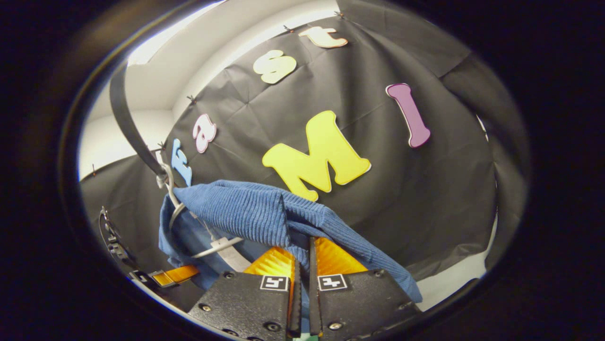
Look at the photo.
Which one is less deep in the scene, the surface at (344, 165) or the surface at (216, 179)? Reply in plain English.
Answer: Should be the surface at (344, 165).
In three-dimensional space, how far apart are the surface at (415, 181) and the surface at (422, 172)? Reply in plain English.
Answer: 5.4 cm
Depth estimate for the surface at (415, 181), please. Reply in plain English.
Answer: Its depth is about 47.7 cm.
Do you think the surface at (357, 275) or the surface at (289, 119) is closer to the camera? Reply in plain English.
Answer: The surface at (357, 275) is nearer the lens.
Please tell me the depth of the surface at (429, 209) as seen from the camera. Reply in plain English.
Answer: Roughly 48.0 cm from the viewpoint.
How far back from the lens is the surface at (422, 172)? Reply in plain English.
Answer: 46.4 cm, roughly.
